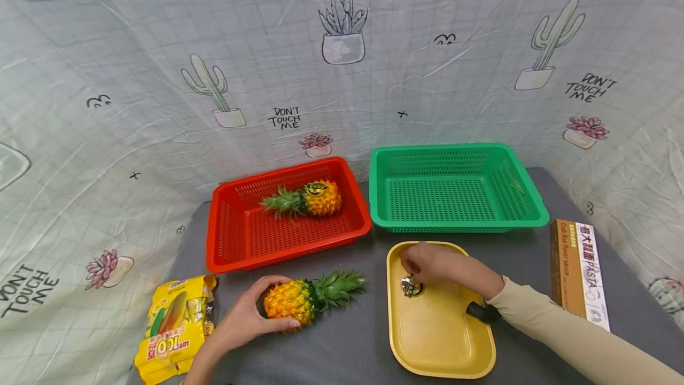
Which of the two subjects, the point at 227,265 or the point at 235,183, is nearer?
the point at 227,265

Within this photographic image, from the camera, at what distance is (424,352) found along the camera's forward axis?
0.499 meters

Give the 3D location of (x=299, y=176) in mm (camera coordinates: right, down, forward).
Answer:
(-122, -54, 673)

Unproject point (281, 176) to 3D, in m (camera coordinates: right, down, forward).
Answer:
(-0.169, -0.053, 0.668)

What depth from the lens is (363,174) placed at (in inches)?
28.78

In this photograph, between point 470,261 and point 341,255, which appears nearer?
point 470,261

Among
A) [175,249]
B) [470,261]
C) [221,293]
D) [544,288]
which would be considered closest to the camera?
[470,261]

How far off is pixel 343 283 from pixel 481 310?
0.799 feet

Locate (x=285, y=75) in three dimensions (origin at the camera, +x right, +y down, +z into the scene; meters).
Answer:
(-0.115, -0.253, 0.484)

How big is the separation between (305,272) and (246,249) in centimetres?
17.8

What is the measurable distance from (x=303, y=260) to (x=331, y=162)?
28.3cm

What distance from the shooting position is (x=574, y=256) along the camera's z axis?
50.2cm

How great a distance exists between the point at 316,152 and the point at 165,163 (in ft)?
1.180

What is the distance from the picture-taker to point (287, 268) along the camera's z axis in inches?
23.25

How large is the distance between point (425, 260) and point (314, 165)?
374 millimetres

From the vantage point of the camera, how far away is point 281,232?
0.653 metres

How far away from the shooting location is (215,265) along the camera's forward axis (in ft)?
1.642

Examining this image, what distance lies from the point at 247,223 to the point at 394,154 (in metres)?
0.447

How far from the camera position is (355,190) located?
588 millimetres

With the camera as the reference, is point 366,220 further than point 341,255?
No

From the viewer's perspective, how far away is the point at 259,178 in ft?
2.196

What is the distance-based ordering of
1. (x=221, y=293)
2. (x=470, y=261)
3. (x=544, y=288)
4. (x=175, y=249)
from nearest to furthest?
(x=470, y=261) < (x=544, y=288) < (x=221, y=293) < (x=175, y=249)

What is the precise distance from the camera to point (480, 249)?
1.831 ft
